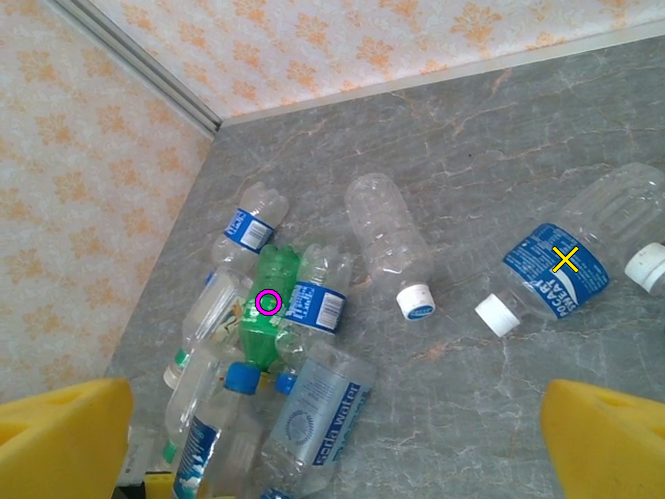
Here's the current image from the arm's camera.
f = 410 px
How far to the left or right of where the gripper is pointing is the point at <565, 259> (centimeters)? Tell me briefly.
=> Maybe 16.3 centimetres to the right.
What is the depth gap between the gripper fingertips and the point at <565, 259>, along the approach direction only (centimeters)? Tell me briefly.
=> About 18.7 centimetres.
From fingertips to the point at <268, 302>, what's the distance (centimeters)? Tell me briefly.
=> That's about 35.7 centimetres.
